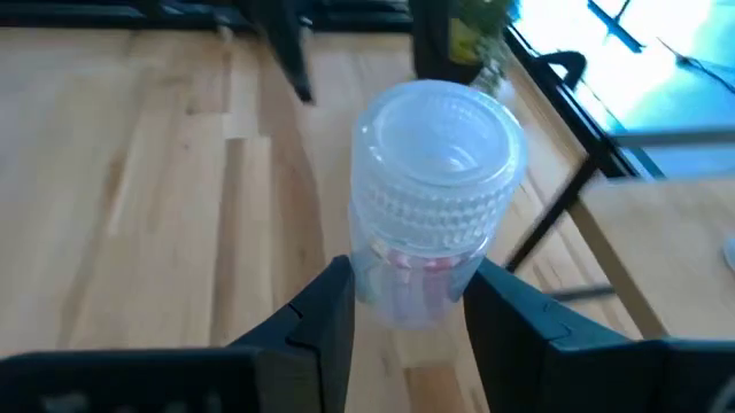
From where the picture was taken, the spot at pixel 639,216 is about 18.0 cm away.
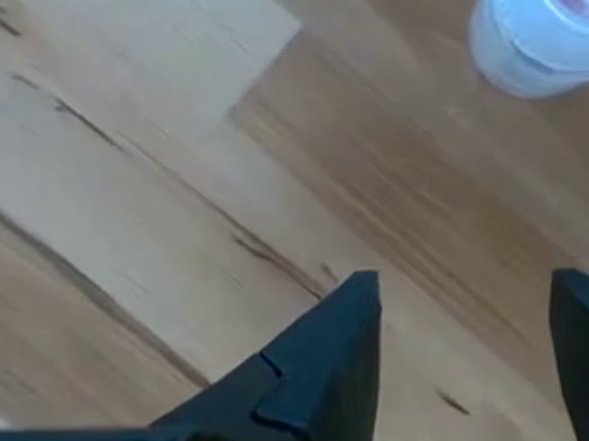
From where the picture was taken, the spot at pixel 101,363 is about 18.6 cm away.
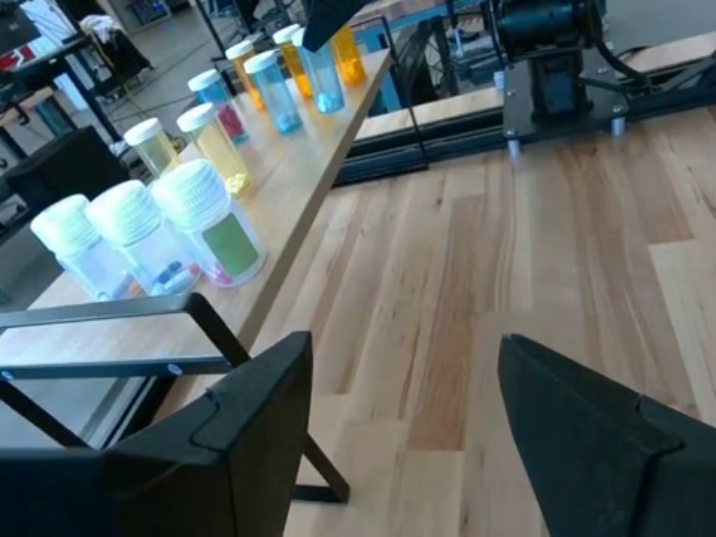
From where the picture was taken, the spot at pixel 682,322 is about 30.3 cm away.
